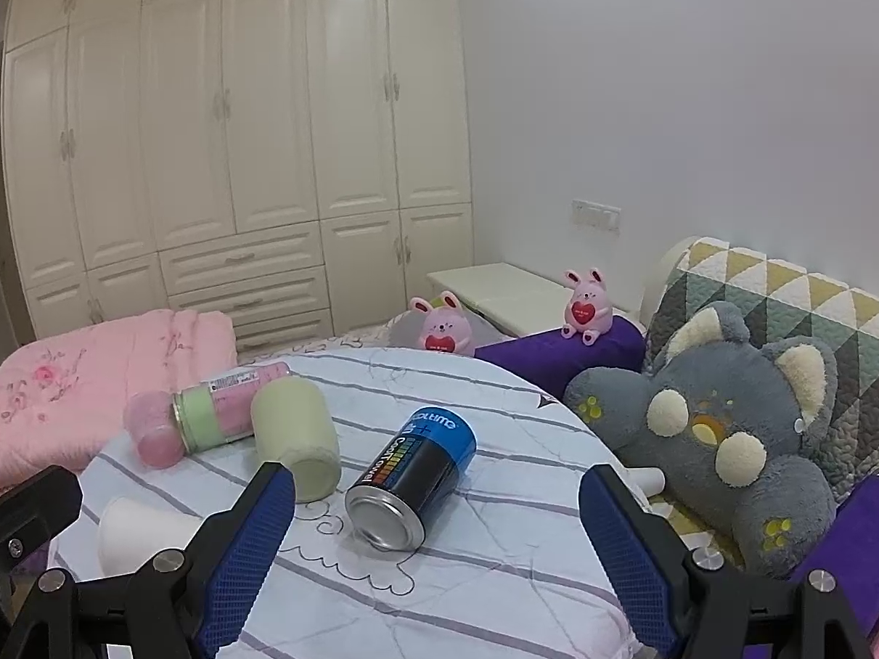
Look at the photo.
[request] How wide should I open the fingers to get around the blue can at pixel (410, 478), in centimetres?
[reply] roughly 5.8 centimetres
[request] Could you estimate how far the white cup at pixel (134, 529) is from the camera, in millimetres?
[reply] roughly 234 millimetres
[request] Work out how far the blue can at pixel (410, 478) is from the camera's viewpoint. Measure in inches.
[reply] roughly 11.9 inches
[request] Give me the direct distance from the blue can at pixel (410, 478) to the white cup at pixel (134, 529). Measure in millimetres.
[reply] roughly 199 millimetres
